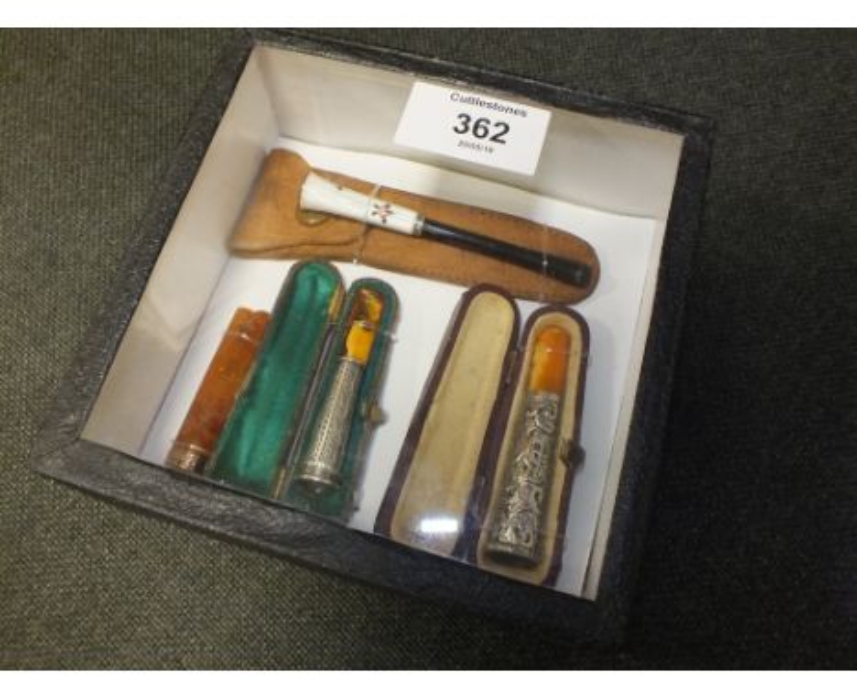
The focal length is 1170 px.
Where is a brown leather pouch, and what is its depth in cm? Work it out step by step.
Location: (392, 248)
Endpoints: (246, 207), (597, 273)
Size in the image = √((597 - 246)² + (273 - 207)²) = 357 px
Real size ≈ 12.6 cm
Depth = focal length × real size / size in the image = 1170 × 12.6 / 357 = 41.3 cm
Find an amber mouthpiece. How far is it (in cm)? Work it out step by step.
Location: (218, 391)
Endpoints: (182, 470), (255, 312)
Size in the image = √((255 - 182)² + (470 - 312)²) = 174 px
Real size ≈ 5.7 cm
Depth = focal length × real size / size in the image = 1170 × 5.7 / 174 = 38.3 cm
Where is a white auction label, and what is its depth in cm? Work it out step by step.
Location: (473, 127)
Endpoints: (401, 114), (542, 142)
Size in the image = √((542 - 401)² + (142 - 114)²) = 144 px
Real size ≈ 4.6 cm
Depth = focal length × real size / size in the image = 1170 × 4.6 / 144 = 37.4 cm
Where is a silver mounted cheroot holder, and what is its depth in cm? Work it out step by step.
Location: (526, 484)
Endpoints: (511, 563), (546, 393)
Size in the image = √((546 - 511)² + (563 - 393)²) = 174 px
Real size ≈ 5.4 cm
Depth = focal length × real size / size in the image = 1170 × 5.4 / 174 = 36.3 cm
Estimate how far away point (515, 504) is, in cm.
36.3
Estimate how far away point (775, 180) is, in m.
0.484
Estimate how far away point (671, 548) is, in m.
0.421
